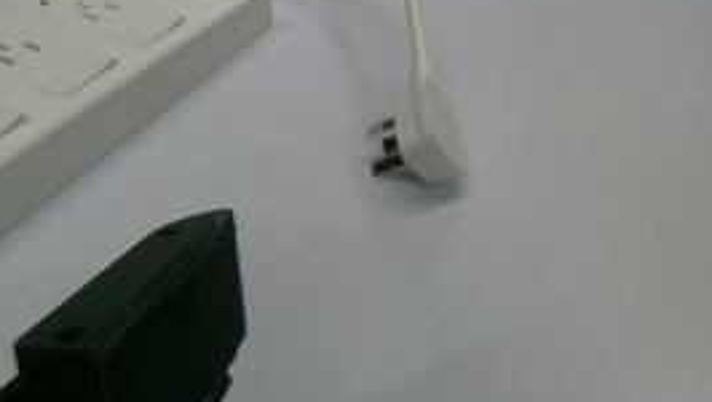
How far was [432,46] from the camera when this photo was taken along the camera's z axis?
33.6 centimetres

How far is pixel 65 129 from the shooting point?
0.221m

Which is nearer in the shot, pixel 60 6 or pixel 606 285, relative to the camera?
pixel 606 285

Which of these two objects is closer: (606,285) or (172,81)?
(606,285)

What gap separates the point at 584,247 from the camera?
0.227 m

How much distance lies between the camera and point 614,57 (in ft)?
1.153

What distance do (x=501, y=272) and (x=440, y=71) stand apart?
0.142 meters

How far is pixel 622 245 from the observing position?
0.230 meters

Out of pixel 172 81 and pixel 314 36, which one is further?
pixel 314 36

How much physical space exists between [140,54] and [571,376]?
21.0 centimetres

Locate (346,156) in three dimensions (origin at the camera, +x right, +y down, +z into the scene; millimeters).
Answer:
(-3, -19, 257)

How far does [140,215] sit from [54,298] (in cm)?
4.1

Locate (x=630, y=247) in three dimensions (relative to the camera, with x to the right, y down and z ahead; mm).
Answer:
(114, 20, 228)

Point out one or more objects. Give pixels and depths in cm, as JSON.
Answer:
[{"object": "plug", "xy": [424, 138], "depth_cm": 22.0}]

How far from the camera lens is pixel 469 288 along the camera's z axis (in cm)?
20.8

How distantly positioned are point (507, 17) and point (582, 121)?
0.385ft

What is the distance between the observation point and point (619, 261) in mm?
223

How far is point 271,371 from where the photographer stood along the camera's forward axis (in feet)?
0.591
